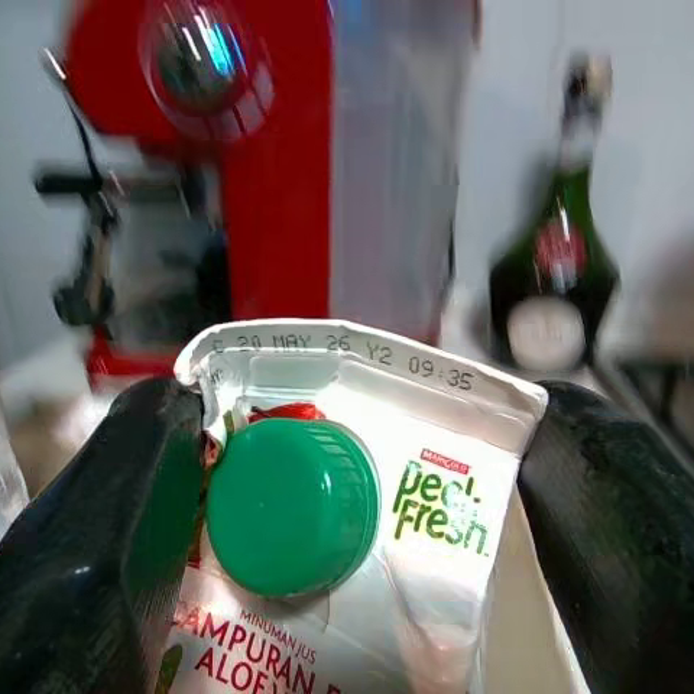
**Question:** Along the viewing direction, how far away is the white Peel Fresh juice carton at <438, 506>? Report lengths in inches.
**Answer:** ~3.5 in

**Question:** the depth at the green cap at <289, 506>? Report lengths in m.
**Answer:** ~0.082 m

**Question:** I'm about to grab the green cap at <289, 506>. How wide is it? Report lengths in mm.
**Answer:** ~26 mm

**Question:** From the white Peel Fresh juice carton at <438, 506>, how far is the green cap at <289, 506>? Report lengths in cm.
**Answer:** ~2.4 cm

